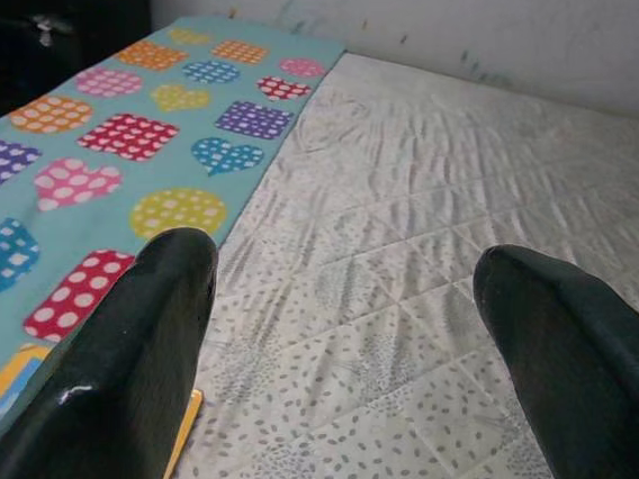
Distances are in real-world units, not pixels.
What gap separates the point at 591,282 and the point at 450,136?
0.98 metres

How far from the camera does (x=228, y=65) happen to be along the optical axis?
109.1cm

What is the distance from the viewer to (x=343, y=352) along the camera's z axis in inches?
20.14

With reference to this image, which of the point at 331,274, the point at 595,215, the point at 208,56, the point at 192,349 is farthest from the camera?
the point at 208,56

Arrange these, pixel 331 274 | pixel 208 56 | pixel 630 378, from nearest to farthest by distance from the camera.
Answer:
1. pixel 630 378
2. pixel 331 274
3. pixel 208 56

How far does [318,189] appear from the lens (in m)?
0.76

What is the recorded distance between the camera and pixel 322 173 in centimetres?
79.5

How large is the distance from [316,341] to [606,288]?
0.46 m

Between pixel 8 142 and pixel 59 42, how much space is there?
0.57 metres

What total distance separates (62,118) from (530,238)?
83.0 cm

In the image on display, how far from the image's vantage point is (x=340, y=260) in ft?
2.06

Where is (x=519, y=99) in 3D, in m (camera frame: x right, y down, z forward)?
(0.563, -0.394, 1.273)

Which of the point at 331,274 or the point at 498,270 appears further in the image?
the point at 331,274

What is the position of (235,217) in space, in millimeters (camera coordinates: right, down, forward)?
(-122, -31, 668)

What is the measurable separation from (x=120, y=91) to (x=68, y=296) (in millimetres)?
547

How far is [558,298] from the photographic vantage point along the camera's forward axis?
2.92 inches

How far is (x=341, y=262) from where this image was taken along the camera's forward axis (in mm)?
625

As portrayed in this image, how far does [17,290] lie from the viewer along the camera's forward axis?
1.657ft

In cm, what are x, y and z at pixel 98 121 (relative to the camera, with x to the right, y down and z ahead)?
(-39.7, -21.1, 81.2)

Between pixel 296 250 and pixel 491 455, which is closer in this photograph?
pixel 491 455

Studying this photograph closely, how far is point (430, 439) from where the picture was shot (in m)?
0.45

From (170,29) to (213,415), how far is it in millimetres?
1092

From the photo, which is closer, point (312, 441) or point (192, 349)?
point (192, 349)
